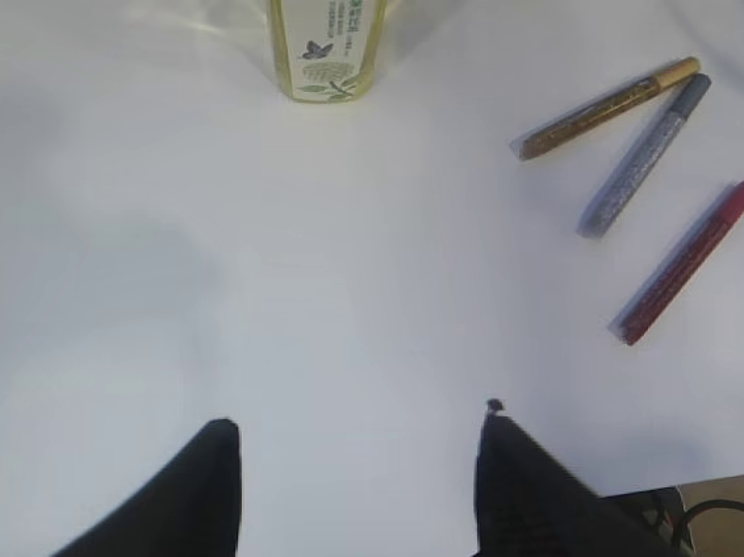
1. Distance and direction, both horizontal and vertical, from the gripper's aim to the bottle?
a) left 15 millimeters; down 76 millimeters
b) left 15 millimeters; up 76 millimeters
b
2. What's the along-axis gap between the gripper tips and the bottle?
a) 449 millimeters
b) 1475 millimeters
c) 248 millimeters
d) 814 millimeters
c
